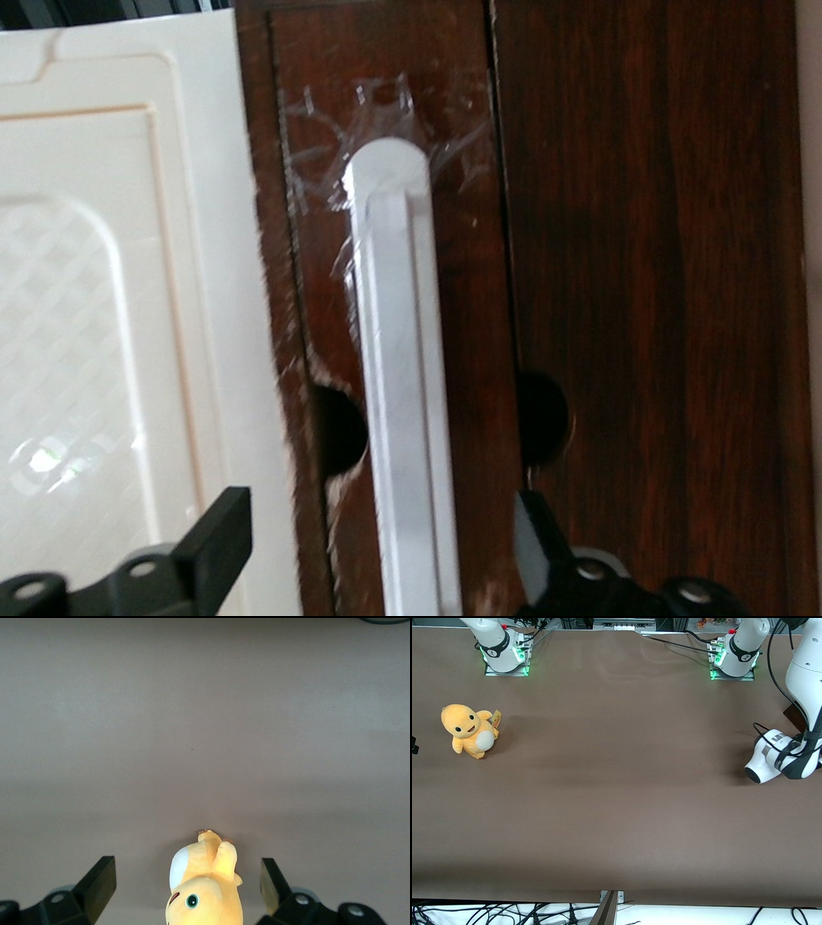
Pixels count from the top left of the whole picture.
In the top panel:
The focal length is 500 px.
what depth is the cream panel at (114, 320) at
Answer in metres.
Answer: around 0.211 m
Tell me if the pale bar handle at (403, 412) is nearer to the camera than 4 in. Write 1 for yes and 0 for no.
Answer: 0
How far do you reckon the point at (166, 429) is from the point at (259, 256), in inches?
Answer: around 3.4 in
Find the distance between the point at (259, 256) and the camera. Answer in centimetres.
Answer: around 20.5 cm
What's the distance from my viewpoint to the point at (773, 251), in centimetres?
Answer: around 19.5 cm
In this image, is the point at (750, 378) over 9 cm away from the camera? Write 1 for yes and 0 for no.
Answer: 1
